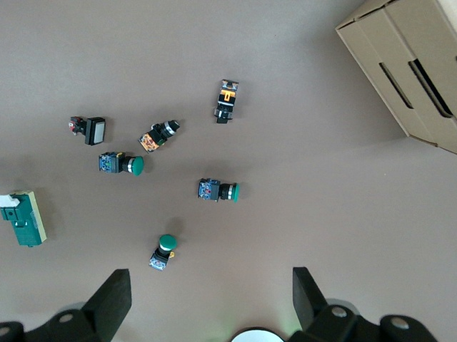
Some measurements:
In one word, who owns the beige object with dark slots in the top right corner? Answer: Unknown
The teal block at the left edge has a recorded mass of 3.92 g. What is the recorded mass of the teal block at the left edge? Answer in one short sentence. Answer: Its recorded mass is 3.92 g.
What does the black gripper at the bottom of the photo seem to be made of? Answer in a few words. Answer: Black plastic or coated metal
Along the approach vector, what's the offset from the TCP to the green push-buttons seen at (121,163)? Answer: Approximately 37.9 cm
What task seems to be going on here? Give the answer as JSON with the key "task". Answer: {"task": "picking up small parts scattered on a flat surface"}
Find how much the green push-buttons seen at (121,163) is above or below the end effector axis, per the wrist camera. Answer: 3.3 cm up
